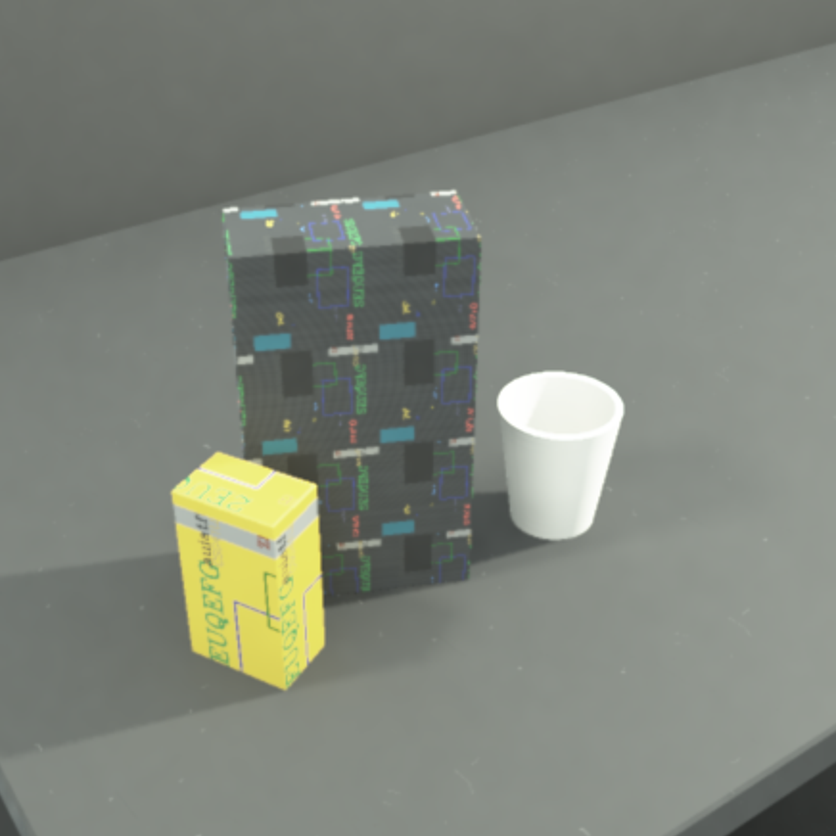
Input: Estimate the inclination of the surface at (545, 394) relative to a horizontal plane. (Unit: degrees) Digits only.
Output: 82
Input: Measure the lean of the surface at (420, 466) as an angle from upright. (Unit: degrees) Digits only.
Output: 0
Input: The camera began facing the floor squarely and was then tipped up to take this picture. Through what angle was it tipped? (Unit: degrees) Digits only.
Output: 57
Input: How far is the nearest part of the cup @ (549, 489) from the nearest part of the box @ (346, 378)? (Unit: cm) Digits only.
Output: 3
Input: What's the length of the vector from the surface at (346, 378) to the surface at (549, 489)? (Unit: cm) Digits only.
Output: 15
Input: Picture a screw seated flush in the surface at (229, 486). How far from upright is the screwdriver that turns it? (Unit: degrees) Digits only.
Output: 0
